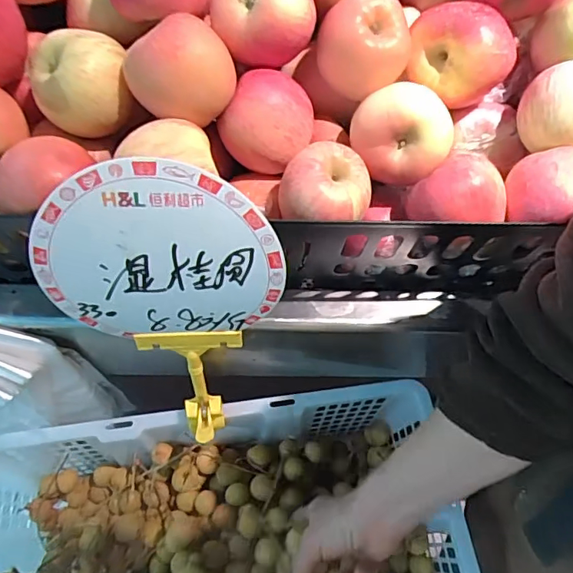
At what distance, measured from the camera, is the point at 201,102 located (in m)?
0.341

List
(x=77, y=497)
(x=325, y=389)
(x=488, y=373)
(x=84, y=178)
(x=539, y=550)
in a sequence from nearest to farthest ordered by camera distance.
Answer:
1. (x=84, y=178)
2. (x=488, y=373)
3. (x=539, y=550)
4. (x=325, y=389)
5. (x=77, y=497)

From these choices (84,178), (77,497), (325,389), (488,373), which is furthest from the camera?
(77,497)

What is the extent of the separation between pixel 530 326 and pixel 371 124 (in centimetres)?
17.3

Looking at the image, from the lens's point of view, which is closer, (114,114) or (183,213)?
(183,213)

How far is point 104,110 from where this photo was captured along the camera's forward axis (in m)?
0.355

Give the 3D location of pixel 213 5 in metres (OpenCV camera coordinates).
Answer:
(-0.052, -0.200, 0.352)

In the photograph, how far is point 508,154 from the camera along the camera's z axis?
411 mm

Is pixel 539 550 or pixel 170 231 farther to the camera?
pixel 539 550

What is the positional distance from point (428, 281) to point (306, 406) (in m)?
0.189

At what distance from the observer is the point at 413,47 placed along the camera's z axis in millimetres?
370

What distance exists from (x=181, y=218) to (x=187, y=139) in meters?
0.054

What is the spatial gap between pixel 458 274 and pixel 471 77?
0.155 meters

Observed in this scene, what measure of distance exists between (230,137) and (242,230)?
9.0 cm

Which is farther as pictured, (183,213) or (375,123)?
(375,123)

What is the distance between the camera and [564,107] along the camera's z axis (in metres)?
0.350

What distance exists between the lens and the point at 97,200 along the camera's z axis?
30.3 centimetres

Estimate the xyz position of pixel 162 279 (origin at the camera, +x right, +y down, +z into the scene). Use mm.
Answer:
(-86, -5, 344)

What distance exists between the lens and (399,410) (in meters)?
0.574

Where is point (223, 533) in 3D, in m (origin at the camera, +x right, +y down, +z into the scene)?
(-0.066, 0.258, 0.515)

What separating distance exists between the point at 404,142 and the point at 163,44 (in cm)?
17.8

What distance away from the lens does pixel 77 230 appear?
12.42 inches

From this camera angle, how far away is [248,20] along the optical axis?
1.111 feet
